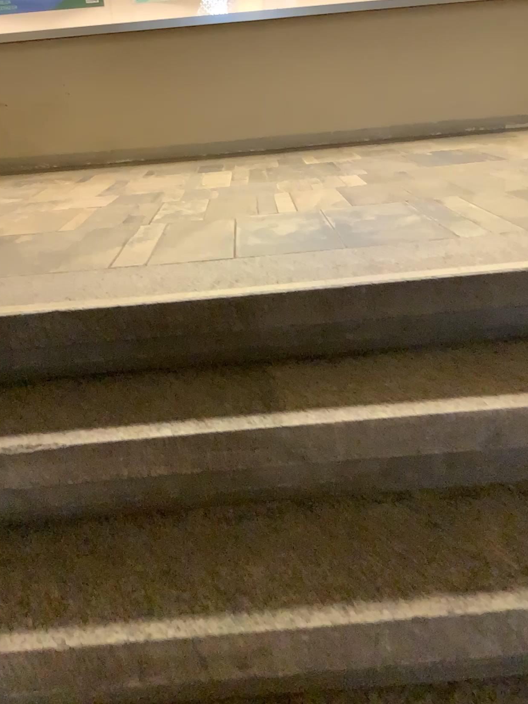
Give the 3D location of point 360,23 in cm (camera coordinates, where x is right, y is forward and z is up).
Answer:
(59, 407, 200)

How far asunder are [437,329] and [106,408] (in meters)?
0.70

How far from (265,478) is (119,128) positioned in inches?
138

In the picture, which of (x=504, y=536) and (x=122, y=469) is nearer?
(x=504, y=536)

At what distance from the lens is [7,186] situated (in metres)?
3.60

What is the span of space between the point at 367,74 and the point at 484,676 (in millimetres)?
3829

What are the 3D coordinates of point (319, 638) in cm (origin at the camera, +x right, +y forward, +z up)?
(8, 97, -40)

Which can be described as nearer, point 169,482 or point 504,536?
point 504,536

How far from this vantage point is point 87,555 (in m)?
1.15

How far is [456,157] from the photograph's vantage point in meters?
3.16

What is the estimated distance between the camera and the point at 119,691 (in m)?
1.06

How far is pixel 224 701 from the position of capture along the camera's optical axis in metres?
1.06

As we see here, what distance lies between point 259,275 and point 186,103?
10.0 ft

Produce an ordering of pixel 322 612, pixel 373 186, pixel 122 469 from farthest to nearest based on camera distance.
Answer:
1. pixel 373 186
2. pixel 122 469
3. pixel 322 612

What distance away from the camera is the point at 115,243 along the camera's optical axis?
1.94 metres

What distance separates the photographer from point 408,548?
1.11 meters

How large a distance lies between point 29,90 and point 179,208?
2.34 meters

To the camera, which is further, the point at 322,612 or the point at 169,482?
the point at 169,482

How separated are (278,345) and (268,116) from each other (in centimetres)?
315

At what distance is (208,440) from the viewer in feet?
3.85

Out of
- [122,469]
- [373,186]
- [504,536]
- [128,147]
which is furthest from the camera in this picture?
[128,147]

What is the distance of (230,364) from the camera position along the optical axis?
1449 millimetres

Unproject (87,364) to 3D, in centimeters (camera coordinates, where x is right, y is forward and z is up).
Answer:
(-38, 145, -3)
